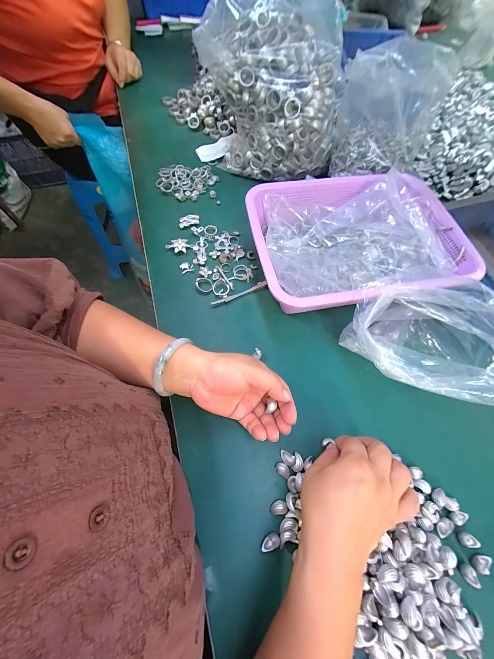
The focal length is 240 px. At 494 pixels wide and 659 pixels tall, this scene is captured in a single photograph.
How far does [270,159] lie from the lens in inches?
17.57

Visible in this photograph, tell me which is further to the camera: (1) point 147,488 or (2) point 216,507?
(2) point 216,507

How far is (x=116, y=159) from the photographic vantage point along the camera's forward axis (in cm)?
62.4

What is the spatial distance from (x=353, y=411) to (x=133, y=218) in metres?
0.81

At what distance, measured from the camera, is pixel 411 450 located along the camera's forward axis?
0.29m

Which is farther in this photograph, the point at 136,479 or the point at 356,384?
the point at 356,384

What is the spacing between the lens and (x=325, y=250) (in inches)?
14.83

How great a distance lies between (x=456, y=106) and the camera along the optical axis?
614 mm

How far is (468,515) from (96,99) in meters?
1.12

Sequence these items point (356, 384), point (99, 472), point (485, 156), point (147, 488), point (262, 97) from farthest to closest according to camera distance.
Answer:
point (485, 156) > point (262, 97) > point (356, 384) > point (147, 488) > point (99, 472)

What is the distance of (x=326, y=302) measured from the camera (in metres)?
0.29

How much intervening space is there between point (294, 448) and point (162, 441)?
0.517 ft

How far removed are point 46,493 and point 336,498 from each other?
0.21m

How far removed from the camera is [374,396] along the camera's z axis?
0.32m

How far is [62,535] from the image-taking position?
133 millimetres

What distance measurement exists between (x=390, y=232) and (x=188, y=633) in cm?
47.6

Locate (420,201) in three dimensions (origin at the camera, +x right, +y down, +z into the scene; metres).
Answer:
(0.280, -0.206, 0.387)

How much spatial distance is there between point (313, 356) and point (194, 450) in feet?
0.64

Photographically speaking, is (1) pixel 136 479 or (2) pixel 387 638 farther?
(2) pixel 387 638

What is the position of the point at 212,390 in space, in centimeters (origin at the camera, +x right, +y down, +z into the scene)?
(-3.6, 6.3, 24.7)

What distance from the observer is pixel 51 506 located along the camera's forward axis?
0.14 meters

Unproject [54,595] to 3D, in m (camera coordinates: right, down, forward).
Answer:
(-0.096, 0.133, 0.120)

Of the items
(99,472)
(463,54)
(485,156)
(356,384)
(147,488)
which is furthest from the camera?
(463,54)
